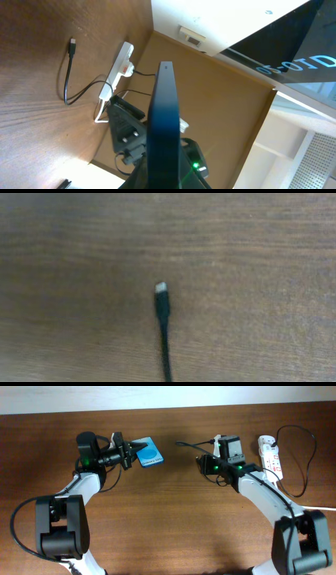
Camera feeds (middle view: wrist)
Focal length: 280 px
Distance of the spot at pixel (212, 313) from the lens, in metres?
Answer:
0.203 m
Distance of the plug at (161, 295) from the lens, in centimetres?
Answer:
21.2 cm
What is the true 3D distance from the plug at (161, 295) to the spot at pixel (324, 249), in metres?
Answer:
0.119 m
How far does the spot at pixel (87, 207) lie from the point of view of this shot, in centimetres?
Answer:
25.1 cm
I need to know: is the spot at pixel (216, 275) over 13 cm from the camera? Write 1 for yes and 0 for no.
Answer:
1
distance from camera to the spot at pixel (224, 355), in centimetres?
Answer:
19.4 cm
